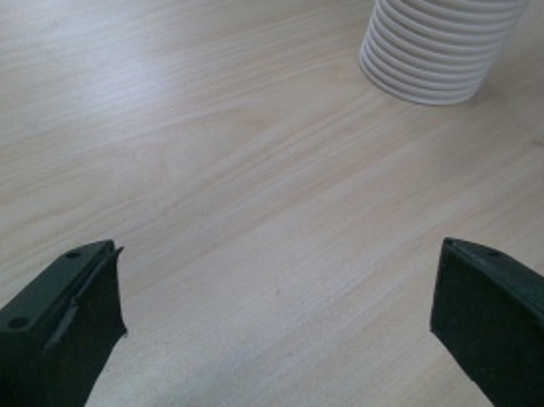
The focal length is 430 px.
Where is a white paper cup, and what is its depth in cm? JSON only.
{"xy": [434, 40], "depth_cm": 21.4}
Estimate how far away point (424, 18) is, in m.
0.209
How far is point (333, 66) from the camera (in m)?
0.258
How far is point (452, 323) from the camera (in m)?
0.093
